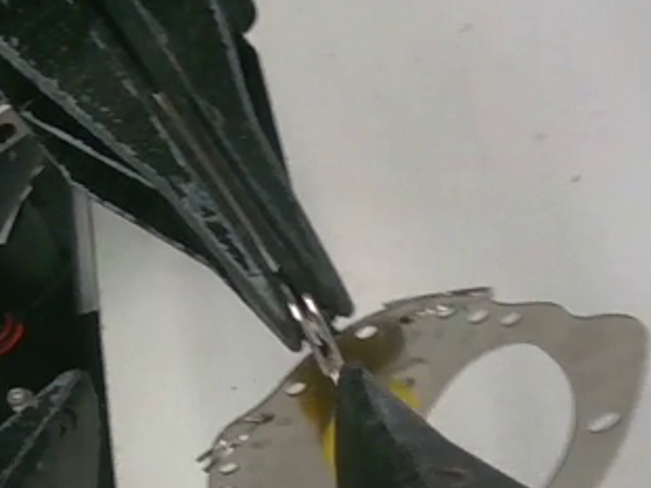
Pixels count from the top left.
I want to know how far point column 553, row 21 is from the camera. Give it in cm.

57.2 cm

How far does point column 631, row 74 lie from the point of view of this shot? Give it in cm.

54.1 cm

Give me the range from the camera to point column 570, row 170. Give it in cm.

51.0 cm

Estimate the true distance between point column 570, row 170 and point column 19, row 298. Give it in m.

0.313 m

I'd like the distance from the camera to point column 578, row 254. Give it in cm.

47.8 cm

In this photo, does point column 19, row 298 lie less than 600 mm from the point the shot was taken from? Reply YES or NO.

YES

